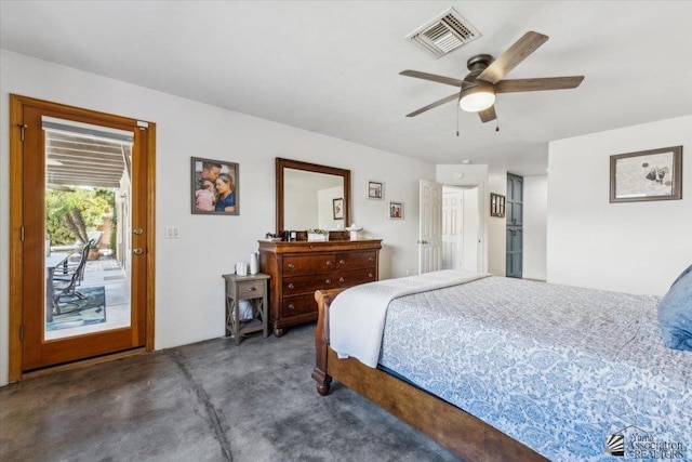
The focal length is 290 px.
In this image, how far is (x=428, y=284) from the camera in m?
2.17

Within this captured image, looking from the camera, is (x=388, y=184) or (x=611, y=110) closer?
(x=611, y=110)

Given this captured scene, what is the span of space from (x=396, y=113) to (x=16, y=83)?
3.23 metres

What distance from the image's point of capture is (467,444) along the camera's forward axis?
1292 millimetres

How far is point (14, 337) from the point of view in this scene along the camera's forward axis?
2.22m

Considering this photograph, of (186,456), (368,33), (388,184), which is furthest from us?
(388,184)

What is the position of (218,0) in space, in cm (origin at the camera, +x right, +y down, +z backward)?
(-73, -132, -169)

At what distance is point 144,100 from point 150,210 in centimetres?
103

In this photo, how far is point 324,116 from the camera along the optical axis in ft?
11.1

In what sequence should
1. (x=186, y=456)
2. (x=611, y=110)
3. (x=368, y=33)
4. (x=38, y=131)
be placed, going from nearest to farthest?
1. (x=186, y=456)
2. (x=368, y=33)
3. (x=38, y=131)
4. (x=611, y=110)

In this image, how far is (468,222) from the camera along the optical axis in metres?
6.12

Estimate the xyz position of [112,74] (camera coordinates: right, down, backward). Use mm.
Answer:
(-1990, -1339, -2518)

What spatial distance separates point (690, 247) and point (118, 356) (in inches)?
237

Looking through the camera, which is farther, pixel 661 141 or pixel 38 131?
pixel 661 141

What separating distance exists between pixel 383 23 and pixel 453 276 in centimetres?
196

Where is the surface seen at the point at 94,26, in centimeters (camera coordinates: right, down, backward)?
(-165, -134, -193)

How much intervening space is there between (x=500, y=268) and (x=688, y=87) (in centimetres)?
426

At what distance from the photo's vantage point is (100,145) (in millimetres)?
2639

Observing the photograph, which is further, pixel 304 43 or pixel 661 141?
pixel 661 141

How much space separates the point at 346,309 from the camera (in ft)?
6.05

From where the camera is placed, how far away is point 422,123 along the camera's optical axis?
3.56m

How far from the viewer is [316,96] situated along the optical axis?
288cm

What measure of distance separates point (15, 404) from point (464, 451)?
2758mm
